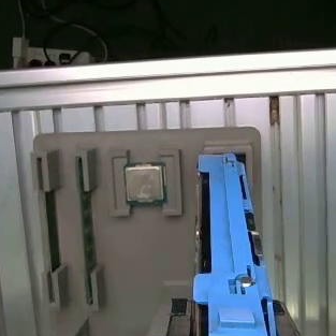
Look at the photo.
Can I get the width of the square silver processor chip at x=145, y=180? I'd put it at 0.035 m.
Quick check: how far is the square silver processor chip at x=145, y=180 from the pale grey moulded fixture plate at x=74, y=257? Just about 0.105 m.
